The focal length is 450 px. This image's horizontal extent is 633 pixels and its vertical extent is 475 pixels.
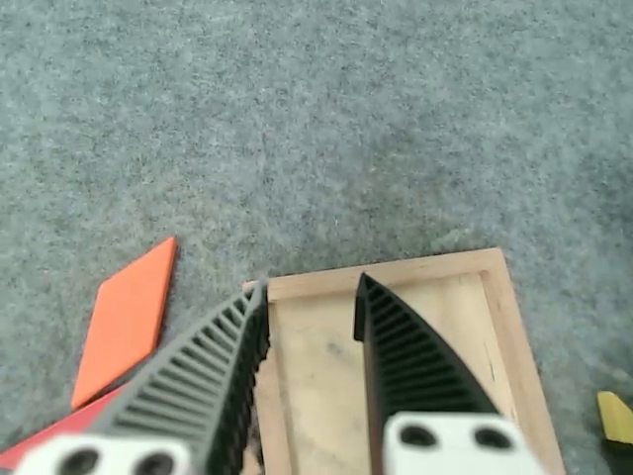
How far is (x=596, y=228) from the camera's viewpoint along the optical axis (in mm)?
203

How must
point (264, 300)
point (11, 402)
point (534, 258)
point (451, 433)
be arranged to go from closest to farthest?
point (451, 433), point (264, 300), point (11, 402), point (534, 258)

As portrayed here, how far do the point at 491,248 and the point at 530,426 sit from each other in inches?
2.87

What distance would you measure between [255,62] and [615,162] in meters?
0.178

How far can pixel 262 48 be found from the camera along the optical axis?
0.218 meters

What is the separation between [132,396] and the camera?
86mm

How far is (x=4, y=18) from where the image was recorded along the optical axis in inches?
8.32

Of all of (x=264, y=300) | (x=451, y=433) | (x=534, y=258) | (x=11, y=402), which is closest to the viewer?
(x=451, y=433)

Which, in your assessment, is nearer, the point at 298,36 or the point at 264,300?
the point at 264,300

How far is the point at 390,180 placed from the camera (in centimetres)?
20.3

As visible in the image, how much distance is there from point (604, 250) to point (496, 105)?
3.29 inches

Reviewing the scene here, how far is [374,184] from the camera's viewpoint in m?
0.202

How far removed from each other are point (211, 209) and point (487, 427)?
14.6cm

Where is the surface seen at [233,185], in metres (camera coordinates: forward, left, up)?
(0.197, 0.037, 0.025)

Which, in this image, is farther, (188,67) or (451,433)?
(188,67)

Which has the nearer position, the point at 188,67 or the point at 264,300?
the point at 264,300

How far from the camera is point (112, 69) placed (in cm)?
20.8

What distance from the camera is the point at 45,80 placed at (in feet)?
0.669

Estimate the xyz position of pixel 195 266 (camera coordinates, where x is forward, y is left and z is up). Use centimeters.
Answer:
(18.6, 5.0, -1.1)

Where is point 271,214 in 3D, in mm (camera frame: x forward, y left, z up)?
(195, 20, 12)

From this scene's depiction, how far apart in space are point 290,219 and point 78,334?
96 millimetres

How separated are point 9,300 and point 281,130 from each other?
13.2cm

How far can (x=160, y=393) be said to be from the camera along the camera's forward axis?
8.7 centimetres
